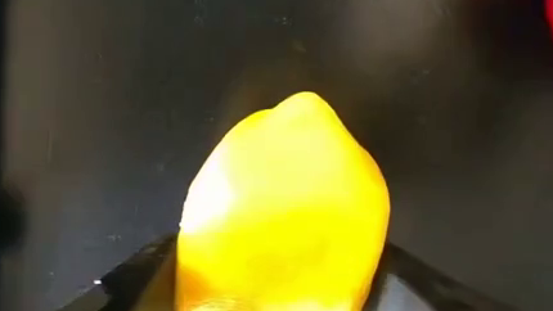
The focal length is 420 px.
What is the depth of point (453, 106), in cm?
10.4
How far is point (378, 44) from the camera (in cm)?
10.1
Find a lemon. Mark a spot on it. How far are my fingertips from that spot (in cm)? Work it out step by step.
Where the fingertips would meet: pixel (266, 252), depth ≈ 11.0 cm
Lemon: pixel (283, 226), depth ≈ 7.9 cm
Ahead = object depth - fingertip depth = 7.9 - 11.0 = -3.1 cm
Right of the fingertips ≈ 0.0 cm
Down from the fingertips ≈ -1.0 cm
Straight-line distance = √(ahead² + right² + down²) = √((-3.1)² + 0.0² + (-1.0)²) = 3.3 cm
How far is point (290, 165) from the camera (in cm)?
8.0
